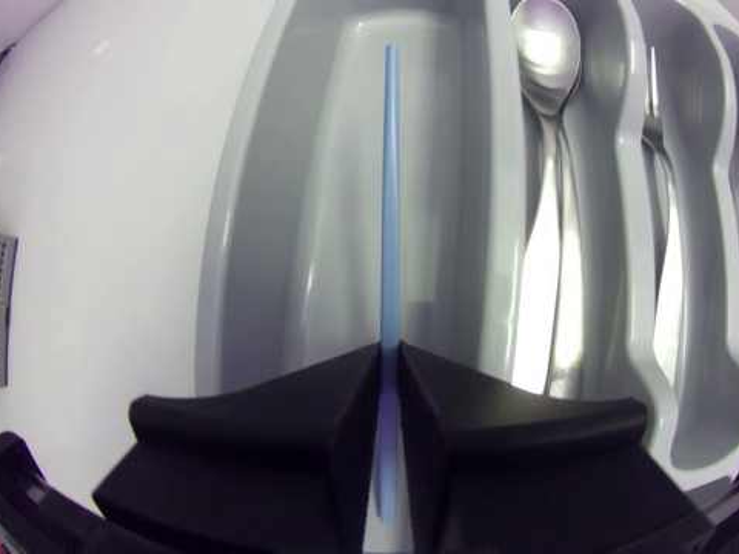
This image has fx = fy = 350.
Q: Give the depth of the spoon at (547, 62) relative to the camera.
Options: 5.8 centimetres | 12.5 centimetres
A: 12.5 centimetres
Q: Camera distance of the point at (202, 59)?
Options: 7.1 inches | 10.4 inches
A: 7.1 inches
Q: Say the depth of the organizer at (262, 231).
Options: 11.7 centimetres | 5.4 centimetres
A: 11.7 centimetres
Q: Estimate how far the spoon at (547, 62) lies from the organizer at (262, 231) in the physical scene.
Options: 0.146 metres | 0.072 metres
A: 0.146 metres
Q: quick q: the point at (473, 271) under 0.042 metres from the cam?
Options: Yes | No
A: No
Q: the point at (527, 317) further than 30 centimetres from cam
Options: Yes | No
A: No
